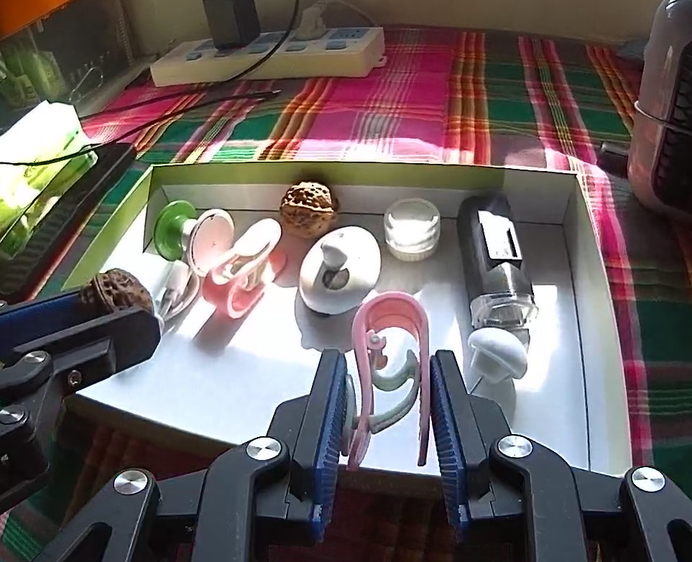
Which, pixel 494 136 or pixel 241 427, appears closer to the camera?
pixel 241 427

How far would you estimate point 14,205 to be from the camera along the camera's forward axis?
0.29 metres

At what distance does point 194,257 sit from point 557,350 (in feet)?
0.56

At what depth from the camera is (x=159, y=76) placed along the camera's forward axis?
1.390 ft

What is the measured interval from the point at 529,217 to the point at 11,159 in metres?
0.40

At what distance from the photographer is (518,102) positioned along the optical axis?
1.007 feet

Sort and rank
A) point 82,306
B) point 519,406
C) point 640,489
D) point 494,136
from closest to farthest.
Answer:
1. point 640,489
2. point 82,306
3. point 519,406
4. point 494,136

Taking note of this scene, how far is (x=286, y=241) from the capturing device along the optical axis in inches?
9.13

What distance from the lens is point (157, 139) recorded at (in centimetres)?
34.2

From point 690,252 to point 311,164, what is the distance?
213 mm

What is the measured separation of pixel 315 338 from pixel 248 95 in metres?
0.26

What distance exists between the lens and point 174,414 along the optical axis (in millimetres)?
177

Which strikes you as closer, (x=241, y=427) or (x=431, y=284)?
(x=241, y=427)

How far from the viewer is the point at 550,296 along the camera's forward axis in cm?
18.6

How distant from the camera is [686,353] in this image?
0.506ft

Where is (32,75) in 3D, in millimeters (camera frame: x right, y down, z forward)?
(-382, -234, 387)

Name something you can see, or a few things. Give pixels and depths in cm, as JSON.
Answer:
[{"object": "shallow white box", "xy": [583, 233], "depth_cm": 17.7}, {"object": "dark bottle", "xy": [494, 249], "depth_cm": 18.2}, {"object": "pink hook-shaped clip", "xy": [392, 303], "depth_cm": 12.4}, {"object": "walnut", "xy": [310, 199], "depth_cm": 21.3}]

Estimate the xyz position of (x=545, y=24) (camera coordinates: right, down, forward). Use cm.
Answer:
(21.6, -28.2, 39.0)
